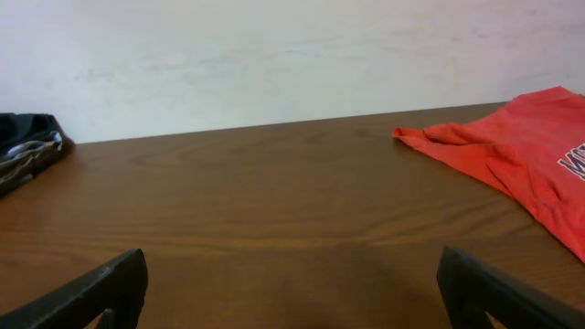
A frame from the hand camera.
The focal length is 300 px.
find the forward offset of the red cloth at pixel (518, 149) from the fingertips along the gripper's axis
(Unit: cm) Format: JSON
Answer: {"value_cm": 31.0}
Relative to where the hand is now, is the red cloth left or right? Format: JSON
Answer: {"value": "right"}
